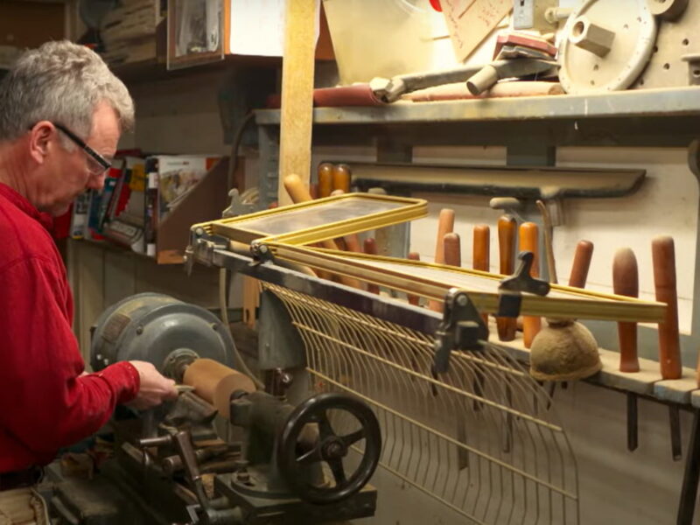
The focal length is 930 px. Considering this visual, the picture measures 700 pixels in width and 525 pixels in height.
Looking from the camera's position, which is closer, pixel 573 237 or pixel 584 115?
pixel 584 115

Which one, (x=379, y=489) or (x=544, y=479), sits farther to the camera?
(x=379, y=489)

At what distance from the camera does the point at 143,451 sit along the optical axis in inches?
91.0

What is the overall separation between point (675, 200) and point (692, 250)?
11 centimetres

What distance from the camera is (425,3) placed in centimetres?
261

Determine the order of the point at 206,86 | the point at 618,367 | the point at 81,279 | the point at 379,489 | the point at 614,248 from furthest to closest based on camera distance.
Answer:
the point at 81,279 > the point at 206,86 > the point at 379,489 > the point at 614,248 > the point at 618,367

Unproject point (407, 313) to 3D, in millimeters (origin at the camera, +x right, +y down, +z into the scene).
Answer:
(91, 82, 1481)

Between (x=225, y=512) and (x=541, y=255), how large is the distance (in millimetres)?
915

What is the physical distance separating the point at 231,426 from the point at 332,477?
45.3 inches

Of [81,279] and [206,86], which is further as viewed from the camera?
[81,279]

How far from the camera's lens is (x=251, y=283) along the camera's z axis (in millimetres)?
3236

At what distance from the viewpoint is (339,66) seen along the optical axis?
2729mm

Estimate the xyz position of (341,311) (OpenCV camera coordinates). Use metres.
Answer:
(-0.02, 0.10, 1.96)

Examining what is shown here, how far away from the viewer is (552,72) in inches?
80.4

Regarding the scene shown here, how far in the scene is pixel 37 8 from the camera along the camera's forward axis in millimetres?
5258

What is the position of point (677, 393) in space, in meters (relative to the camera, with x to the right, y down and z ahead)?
(0.58, 0.23, 1.63)

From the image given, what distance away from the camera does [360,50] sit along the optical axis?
8.74 feet

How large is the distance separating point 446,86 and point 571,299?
3.16ft

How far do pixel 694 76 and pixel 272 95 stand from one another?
5.39 feet

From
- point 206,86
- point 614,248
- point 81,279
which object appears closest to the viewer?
point 614,248

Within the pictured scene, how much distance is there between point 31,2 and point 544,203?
4.05 metres

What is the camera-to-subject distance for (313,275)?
1987mm

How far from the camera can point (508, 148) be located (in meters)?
2.31
